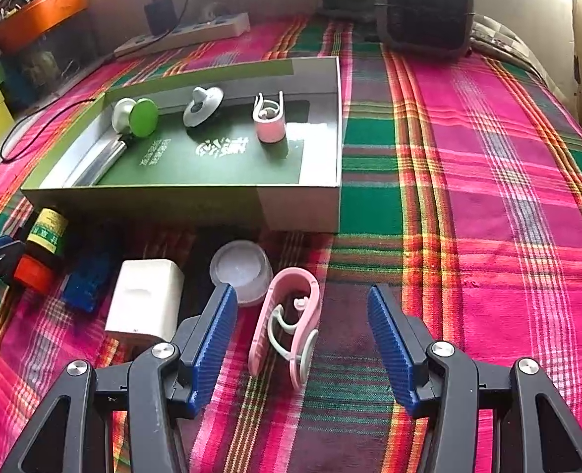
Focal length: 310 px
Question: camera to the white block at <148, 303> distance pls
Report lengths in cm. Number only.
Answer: 12.5

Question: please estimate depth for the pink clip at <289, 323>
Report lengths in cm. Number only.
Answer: 12.6

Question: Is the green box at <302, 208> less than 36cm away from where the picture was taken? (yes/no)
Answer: Yes

